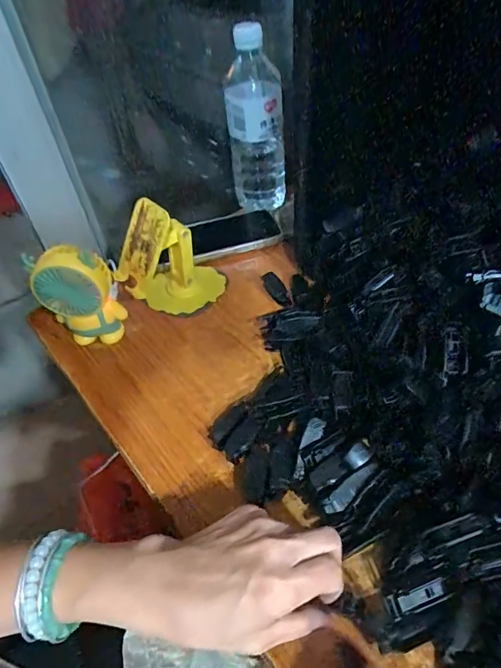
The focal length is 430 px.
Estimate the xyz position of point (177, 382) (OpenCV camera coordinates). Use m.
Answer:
(-0.072, 0.049, 0.430)

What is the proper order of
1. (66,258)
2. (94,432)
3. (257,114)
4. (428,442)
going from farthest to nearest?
(94,432) → (257,114) → (66,258) → (428,442)

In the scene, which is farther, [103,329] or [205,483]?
[103,329]

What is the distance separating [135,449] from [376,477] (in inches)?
8.10

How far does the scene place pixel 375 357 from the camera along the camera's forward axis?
0.360m

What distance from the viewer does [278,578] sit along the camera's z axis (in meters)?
0.221

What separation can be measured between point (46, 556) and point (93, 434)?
0.945 m

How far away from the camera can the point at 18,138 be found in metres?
0.721

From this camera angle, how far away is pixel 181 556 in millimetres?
248

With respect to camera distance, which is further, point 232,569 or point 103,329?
point 103,329

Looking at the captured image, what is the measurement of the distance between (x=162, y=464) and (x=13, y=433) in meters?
0.980

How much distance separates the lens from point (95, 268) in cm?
39.7

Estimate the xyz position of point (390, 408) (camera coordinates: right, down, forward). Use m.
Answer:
(0.107, 0.057, 0.327)

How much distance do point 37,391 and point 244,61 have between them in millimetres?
1109

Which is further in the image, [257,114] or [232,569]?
[257,114]

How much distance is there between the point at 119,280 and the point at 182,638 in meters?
0.341

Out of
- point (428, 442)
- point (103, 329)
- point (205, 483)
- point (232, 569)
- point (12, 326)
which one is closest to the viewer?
point (232, 569)

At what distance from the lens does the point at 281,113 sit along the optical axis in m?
0.550

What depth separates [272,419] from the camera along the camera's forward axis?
1.189 feet

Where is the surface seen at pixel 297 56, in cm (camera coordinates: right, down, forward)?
(5.3, -31.5, 51.0)

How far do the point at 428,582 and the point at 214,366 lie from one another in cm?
26.2

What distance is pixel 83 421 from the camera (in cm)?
115.1

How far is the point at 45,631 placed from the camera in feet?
0.821
